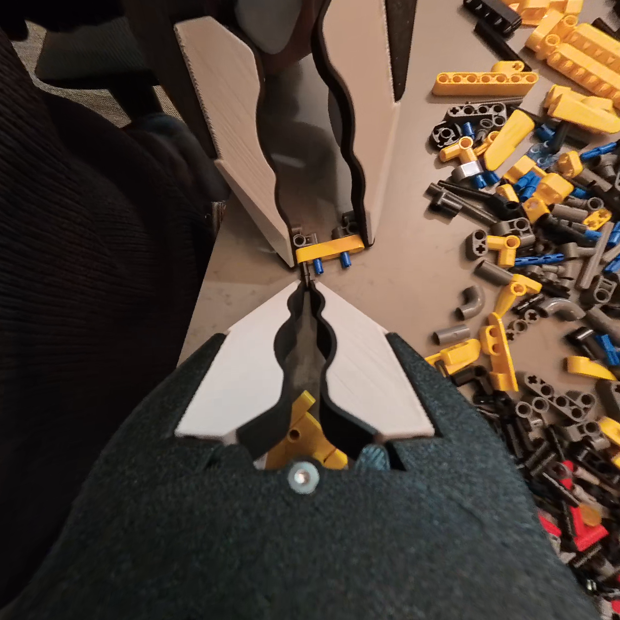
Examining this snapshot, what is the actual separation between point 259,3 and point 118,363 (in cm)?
21.3

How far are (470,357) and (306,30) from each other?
0.589 feet

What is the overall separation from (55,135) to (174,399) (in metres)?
0.196

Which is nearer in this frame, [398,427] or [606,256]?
[398,427]

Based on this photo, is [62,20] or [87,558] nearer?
[87,558]

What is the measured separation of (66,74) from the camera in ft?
0.946

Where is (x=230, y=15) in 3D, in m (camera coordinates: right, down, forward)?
(-0.032, -0.118, 0.106)

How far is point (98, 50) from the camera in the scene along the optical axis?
28.0 cm

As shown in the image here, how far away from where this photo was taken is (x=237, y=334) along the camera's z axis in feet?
0.312

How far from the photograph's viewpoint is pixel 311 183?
0.545ft

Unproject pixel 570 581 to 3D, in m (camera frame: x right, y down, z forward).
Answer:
(0.042, 0.044, 0.043)

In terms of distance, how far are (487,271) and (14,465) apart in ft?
0.857

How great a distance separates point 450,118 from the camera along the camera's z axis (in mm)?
156

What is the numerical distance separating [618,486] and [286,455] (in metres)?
0.156

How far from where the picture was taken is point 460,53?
0.553ft

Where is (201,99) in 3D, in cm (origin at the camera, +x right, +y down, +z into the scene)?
(-4.1, -8.0, 10.2)

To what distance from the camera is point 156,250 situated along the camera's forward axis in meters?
0.223

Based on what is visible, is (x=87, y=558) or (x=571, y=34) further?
(x=571, y=34)

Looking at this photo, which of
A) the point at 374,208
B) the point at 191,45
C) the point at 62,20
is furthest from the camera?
the point at 62,20

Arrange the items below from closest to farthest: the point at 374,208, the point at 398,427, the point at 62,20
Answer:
the point at 398,427 → the point at 374,208 → the point at 62,20

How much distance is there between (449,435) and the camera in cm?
6.4

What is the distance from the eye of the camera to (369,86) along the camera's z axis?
10.7cm

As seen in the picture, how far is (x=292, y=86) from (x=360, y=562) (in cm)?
23.2
